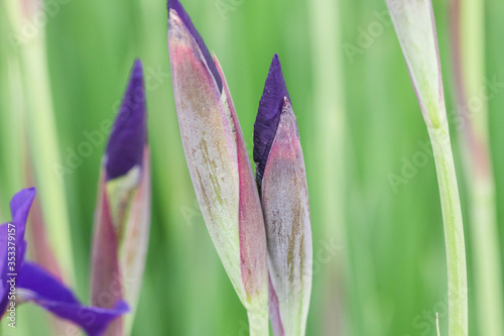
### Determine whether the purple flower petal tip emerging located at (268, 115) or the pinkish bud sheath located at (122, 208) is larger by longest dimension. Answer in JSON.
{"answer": "pinkish bud sheath"}

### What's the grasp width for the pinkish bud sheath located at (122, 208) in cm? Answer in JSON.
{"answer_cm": 1.3}

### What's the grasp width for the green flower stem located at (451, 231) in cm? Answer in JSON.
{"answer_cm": 0.4}

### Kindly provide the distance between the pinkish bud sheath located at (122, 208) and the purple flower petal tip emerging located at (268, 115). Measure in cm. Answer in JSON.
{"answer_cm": 4.4}

